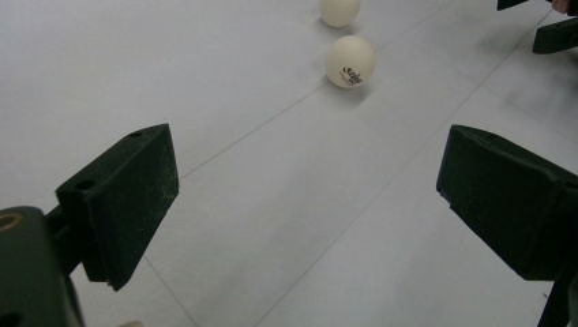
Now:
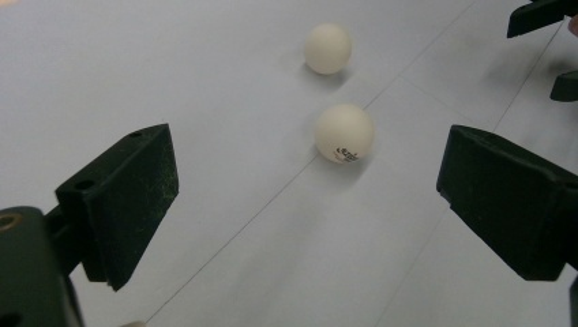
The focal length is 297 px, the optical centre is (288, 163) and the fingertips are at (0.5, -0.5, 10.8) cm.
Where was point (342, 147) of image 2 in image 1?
[348, 67]
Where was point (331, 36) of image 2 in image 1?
out of view
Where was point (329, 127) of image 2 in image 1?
[337, 52]
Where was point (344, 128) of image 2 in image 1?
[350, 53]
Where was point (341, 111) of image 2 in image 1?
[348, 40]
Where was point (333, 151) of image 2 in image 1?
[339, 72]
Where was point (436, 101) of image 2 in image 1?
[433, 57]
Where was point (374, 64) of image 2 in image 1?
[379, 25]
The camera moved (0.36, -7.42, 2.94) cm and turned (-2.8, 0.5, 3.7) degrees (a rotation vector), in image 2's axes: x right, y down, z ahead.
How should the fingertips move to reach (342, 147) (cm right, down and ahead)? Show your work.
Same point in image 1: (348, 67)
Lens distortion: small
With the camera's turn undone = (348, 67) rotated by (2.8, -0.5, -3.7) degrees = (339, 47)
Parallax in y = 47 − 147 = -100 px
Pixels from centre = 47 − 163 = -116 px
Depth = (focal length × move down − pixels from centre × move ahead) ÷ parallax = (297 × (-7.42) − (-116) × 2.94) ÷ (-100) = (-2203.74 − (-341.04)) ÷ (-100) = -1862.7 ÷ (-100) = 18.6 cm
Right of the camera = (x − centre x) × depth ÷ focal length = (342 − 288) × 18.6 ÷ 297 = 3.4 cm
Down from the camera = (y − centre y) × depth ÷ focal length = (147 − 163) × 18.6 ÷ 297 = -1.0 cm
From the fingertips = (right, down, depth) − fingertips = (3.4, -1.0, 18.6) − (0.5, -0.5, 10.8) = (2.9, -0.5, 7.8) cm
Would closing now pinch that exact spot? no
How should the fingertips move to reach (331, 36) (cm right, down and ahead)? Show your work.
Same point in image 1: out of view, so can't triangulate
Depth by eye ≈ 22.8 cm
Right of the camera ≈ 3.3 cm
Down from the camera ≈ -9.9 cm
From the fingertips = (right, down, depth) − fingertips = (3.3, -9.9, 22.8) − (0.5, -0.5, 10.8) = (2.8, -9.4, 12.0) cm
Would closing now pinch that exact spot? no
